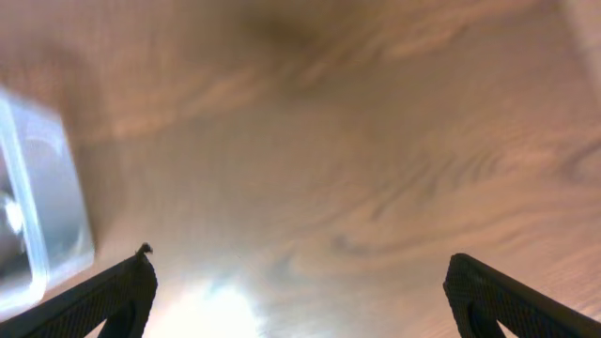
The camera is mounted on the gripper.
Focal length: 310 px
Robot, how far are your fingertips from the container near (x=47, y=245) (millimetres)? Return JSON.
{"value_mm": 253}
